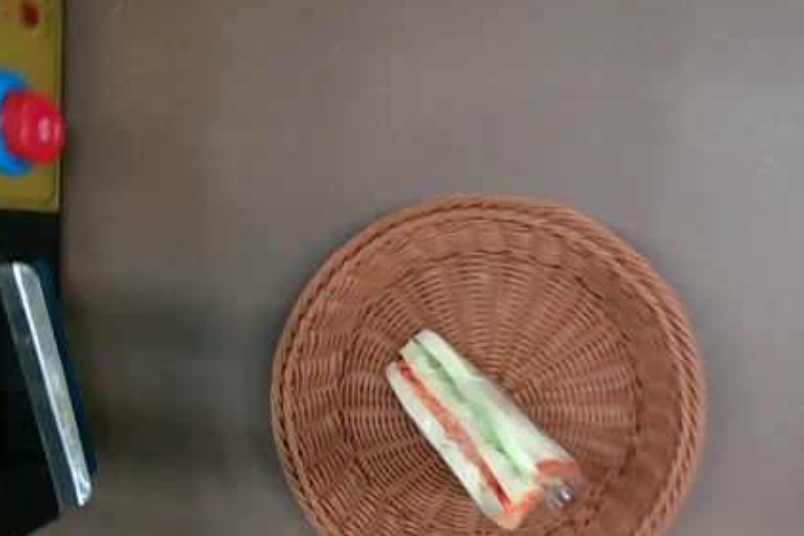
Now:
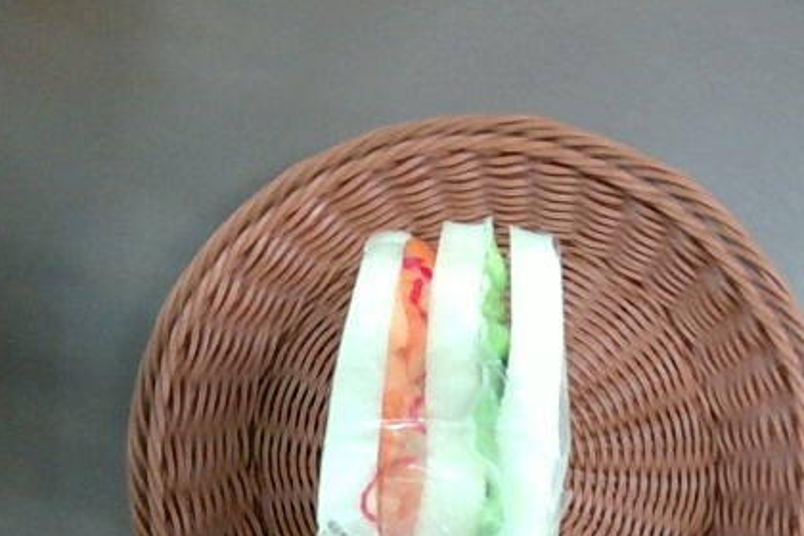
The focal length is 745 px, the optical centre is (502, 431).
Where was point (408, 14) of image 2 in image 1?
[367, 129]
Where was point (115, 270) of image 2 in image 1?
[229, 339]
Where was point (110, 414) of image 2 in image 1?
[250, 428]
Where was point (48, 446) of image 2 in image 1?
[219, 457]
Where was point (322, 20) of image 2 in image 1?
[313, 147]
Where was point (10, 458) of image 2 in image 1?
[198, 470]
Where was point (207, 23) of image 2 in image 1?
[242, 169]
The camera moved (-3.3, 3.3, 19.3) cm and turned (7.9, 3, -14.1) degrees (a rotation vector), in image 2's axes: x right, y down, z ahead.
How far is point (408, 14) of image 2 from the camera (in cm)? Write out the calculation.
In image 1: (367, 129)
Lens distortion: small
Without the rotation = (367, 129) rotated by (-7.9, -3, 14.1) degrees = (397, 213)
Disparity in y = 213 - 14 = 199 px
Pixels from centre = 213 - 431 = -218 px
Depth = (focal length · move down - pixels from centre · move ahead) / disparity = (745 · 3.3 - (-218) · 19.3) / 199 = (2458.5 - (-4207.4)) / 199 = 6665.9 / 199 = 33.5 cm
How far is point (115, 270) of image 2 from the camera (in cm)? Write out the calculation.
In image 1: (229, 339)
Lens distortion: small
Without the rotation = (229, 339) rotated by (-7.9, -3, 14.1) degrees = (207, 372)
Disparity in y = 372 - 270 = 102 px
Pixels from centre = 372 - 431 = -59 px
Depth = (focal length · move down - pixels from centre · move ahead) / disparity = (745 · 3.3 - (-59) · 19.3) / 102 = (2458.5 - (-1138.7)) / 102 = 3597.2 / 102 = 35.3 cm
